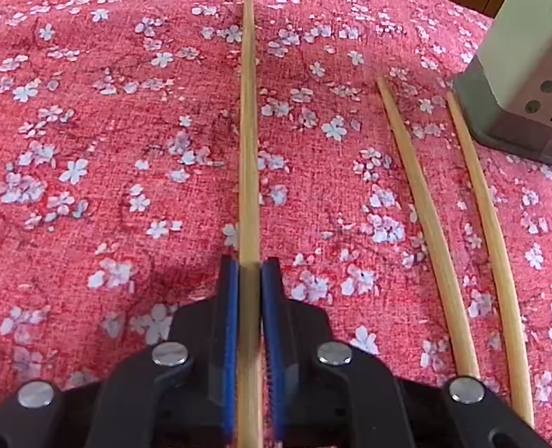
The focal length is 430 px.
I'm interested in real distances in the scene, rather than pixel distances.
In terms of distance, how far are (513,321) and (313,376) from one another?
104 millimetres

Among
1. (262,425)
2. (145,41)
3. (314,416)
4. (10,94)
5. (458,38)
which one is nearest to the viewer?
(314,416)

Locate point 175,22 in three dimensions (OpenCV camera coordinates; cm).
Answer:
(-4.8, -9.7, 18.8)

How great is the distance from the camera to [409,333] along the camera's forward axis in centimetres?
13.5

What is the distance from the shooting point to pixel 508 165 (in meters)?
0.194

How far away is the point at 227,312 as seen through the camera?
0.299ft

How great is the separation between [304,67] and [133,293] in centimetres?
13.2

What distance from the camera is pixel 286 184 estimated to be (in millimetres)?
153

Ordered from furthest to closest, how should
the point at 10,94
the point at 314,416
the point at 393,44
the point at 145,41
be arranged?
the point at 393,44 → the point at 145,41 → the point at 10,94 → the point at 314,416

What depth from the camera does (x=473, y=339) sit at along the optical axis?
0.455ft

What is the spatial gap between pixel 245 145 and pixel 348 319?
0.234 feet

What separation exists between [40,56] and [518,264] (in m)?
0.224

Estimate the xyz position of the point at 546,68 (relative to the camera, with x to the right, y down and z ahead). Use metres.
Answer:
(0.126, -0.066, 0.159)

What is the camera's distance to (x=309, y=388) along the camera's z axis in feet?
0.241

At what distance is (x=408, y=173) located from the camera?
0.171 meters

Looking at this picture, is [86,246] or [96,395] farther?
[86,246]

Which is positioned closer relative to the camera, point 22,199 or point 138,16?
point 22,199

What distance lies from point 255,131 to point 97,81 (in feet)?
0.226

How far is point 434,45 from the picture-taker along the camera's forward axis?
0.237 meters

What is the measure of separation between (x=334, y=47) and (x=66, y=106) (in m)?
0.135

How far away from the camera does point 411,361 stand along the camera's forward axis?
0.129 meters

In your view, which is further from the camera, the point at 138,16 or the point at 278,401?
the point at 138,16

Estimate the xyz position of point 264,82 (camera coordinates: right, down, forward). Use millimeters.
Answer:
(-4, -61, 180)
